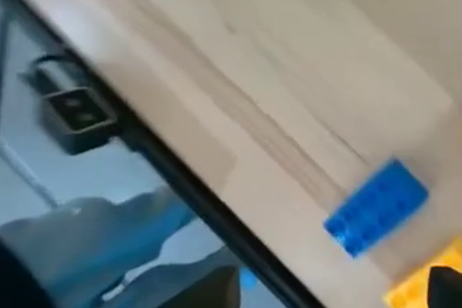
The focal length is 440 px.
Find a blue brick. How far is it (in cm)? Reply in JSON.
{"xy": [379, 206], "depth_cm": 26.3}
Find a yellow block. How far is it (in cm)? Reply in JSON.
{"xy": [406, 296], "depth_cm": 26.7}
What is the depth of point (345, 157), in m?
0.28
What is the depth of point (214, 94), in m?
0.32
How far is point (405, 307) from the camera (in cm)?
26.9
